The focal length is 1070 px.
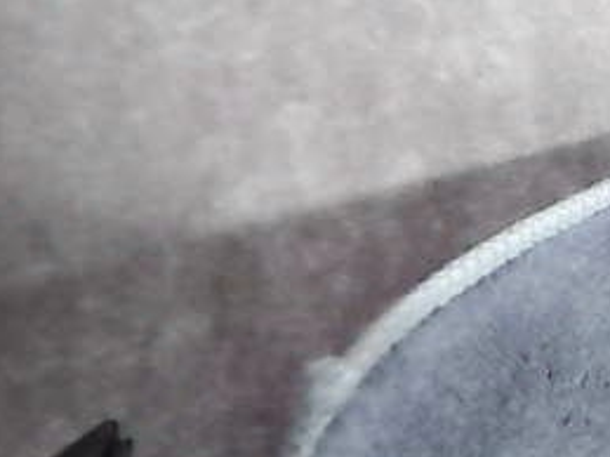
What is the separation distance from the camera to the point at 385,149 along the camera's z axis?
0.180 m

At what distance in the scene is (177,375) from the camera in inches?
6.05

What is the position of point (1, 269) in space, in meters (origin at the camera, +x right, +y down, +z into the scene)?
(-0.038, 0.005, 0.140)

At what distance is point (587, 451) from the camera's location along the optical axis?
0.669ft

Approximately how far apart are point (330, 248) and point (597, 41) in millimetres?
85

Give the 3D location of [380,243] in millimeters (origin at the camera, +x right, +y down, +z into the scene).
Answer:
(13, 3, 178)

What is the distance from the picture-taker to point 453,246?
18.8 cm

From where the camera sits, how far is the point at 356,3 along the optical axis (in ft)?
0.589

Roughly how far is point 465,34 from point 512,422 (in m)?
0.072

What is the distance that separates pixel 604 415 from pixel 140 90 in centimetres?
11.4

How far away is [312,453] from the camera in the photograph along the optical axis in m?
0.162

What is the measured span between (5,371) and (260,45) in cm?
6.2

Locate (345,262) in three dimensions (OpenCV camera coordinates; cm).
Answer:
(0.6, 0.6, 17.3)

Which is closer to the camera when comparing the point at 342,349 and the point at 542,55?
the point at 342,349

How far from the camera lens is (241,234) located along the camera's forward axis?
0.162 m

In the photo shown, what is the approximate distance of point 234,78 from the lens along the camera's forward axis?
0.537 ft

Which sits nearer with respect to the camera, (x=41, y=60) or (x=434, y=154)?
(x=41, y=60)

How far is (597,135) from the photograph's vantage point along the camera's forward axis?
0.216 meters

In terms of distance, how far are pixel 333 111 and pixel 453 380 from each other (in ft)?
0.168

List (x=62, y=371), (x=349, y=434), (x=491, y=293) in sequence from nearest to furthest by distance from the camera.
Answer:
(x=62, y=371), (x=349, y=434), (x=491, y=293)

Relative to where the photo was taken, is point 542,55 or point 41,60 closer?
point 41,60

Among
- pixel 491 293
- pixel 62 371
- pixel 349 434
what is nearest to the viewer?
pixel 62 371

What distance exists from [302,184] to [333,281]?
1.6cm
